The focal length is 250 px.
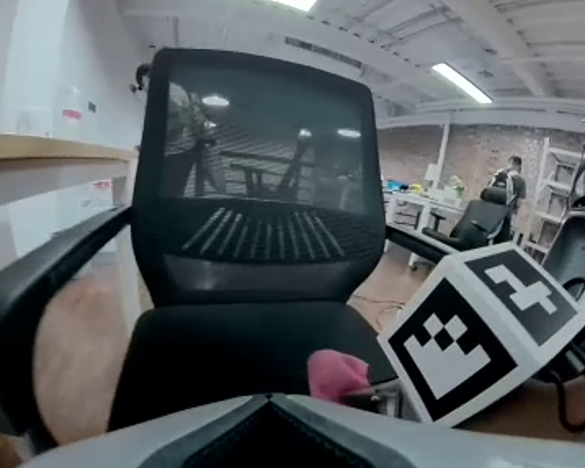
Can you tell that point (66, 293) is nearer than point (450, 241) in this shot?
Yes

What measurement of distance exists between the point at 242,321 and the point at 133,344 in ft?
0.670

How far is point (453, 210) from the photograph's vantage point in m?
2.693

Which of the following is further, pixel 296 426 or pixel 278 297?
pixel 278 297

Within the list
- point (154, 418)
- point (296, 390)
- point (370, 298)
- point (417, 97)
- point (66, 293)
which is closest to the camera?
point (154, 418)

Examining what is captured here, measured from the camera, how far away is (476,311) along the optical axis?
0.094m

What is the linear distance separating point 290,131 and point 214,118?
0.148 m

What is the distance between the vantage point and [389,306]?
5.250ft

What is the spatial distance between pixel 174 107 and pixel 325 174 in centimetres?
31.8

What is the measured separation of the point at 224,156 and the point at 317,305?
370mm

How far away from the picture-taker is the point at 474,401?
0.082m

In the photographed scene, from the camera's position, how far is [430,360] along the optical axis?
0.352 feet

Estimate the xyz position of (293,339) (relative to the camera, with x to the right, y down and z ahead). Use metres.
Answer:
(0.004, 0.192, 0.422)

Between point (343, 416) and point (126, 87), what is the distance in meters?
4.387

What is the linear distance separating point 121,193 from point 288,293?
1.936ft

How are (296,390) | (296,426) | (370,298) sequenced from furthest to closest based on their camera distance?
(370,298) > (296,390) > (296,426)

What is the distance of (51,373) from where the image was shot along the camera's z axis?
0.560m

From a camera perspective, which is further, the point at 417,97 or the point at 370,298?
the point at 417,97

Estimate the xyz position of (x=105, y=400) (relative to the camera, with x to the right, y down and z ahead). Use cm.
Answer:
(-62.1, 53.7, 56.0)

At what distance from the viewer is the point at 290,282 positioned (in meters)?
0.510

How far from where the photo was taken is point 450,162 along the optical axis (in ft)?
14.366

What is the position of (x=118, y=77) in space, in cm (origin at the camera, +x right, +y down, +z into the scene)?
(-221.4, -220.4, 262.9)

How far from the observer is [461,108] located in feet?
13.255
